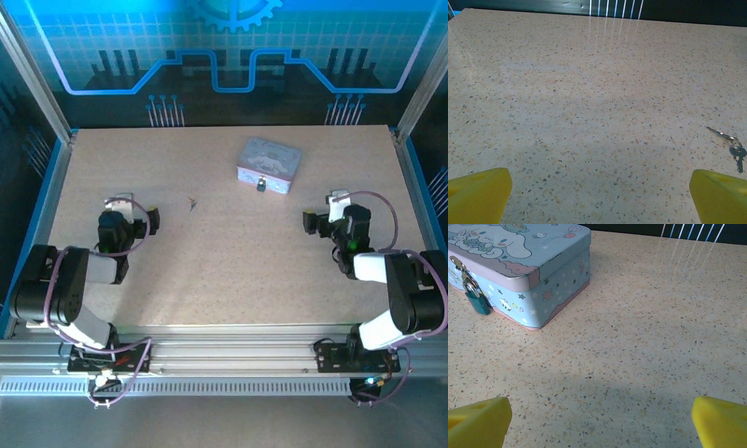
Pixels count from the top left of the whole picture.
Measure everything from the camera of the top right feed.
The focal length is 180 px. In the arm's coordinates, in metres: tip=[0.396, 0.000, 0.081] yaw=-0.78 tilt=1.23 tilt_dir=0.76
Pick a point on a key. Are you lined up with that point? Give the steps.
Key: at (736, 153)
Spot straight below the gripper: (592, 214)
Gap right in the picture ≈ 0.151 m
Gap up in the picture ≈ 0.062 m
Picture right, in the arm's axes = (cos(yaw), sin(yaw)) = (cos(-0.78), sin(-0.78)) = (0.711, -0.703)
Picture up, in the arm's axes = (-sin(yaw), cos(yaw)) = (0.703, 0.711)
Move = gap right × picture right + gap up × picture up = 0.151 × (0.711, -0.703) + 0.062 × (0.703, 0.711) = (0.151, -0.062) m
Target = tip + move = (0.396, 0.000) + (0.151, -0.062) = (0.547, -0.062) m
Length of the move = √(0.151² + (-0.062)²) = 0.163 m
Lined up (within 0.02 m)? 0.163 ≥ 0.02, so no
